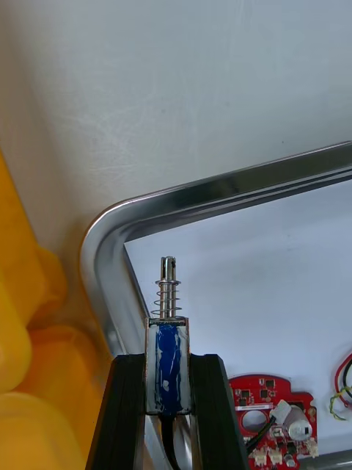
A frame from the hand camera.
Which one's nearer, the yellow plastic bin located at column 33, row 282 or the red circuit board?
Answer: the yellow plastic bin
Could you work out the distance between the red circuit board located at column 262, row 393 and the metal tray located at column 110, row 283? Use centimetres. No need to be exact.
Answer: 14 cm
